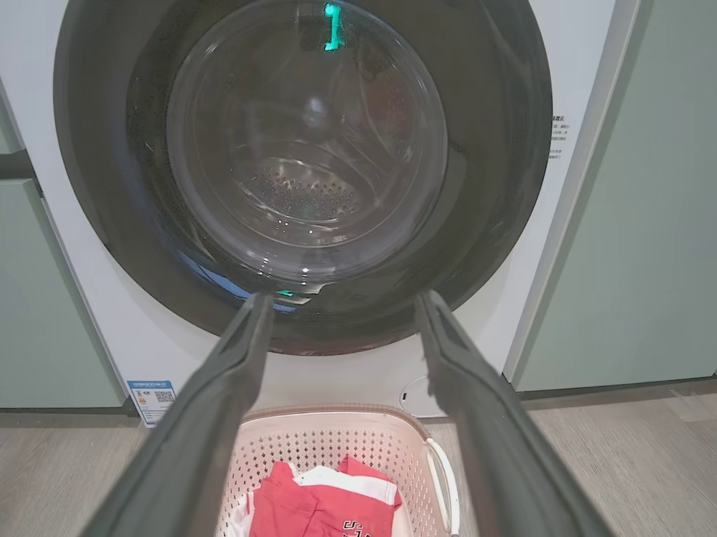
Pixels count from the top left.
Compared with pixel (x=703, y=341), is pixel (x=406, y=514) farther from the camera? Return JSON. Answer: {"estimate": false}
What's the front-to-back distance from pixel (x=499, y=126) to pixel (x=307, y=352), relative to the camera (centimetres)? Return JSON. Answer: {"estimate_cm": 13.8}
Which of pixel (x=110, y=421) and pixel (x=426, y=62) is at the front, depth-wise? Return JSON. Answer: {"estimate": "pixel (x=426, y=62)"}
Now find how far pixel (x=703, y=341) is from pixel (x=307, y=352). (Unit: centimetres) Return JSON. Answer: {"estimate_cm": 68.2}
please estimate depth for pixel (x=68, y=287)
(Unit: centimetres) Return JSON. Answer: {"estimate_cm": 46.7}
